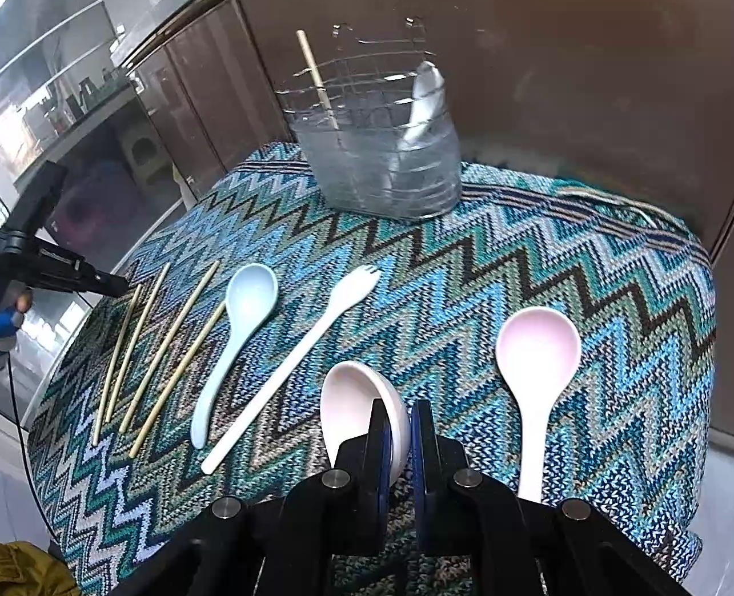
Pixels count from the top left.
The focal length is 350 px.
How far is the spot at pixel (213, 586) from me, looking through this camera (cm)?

The camera is 4.0 centimetres from the spot at pixel (213, 586).

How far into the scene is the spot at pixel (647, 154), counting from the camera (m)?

It's roughly 0.217 metres from the lens.

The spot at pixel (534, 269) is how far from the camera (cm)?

Roughly 23.1 centimetres from the viewpoint.

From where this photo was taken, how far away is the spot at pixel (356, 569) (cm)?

Estimated at 14.4 centimetres.

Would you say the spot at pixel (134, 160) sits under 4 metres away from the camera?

yes

